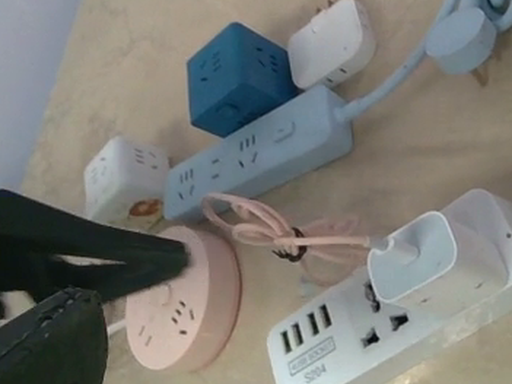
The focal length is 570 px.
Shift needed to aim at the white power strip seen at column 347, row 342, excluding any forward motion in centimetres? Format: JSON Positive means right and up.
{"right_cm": 1.5, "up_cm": -15.6}
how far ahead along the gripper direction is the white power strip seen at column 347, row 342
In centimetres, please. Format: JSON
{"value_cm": 14.2}
